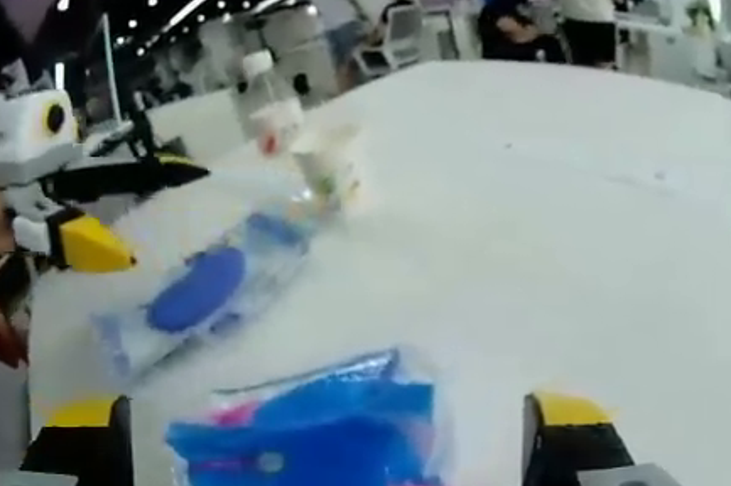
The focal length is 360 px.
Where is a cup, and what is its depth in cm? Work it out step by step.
Position in the image: (324, 151)
Opposite edges: (299, 167), (360, 167)
Apparent size = 360 − 299 = 61 px
True size ≈ 5.5 cm
Depth = focal length × true size / apparent size = 360 × 5.5 / 61 = 32.5 cm
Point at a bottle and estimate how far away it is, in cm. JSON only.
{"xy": [272, 112], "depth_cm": 35.1}
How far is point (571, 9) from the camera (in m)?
1.485
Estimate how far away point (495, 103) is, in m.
0.524
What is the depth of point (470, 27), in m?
2.787
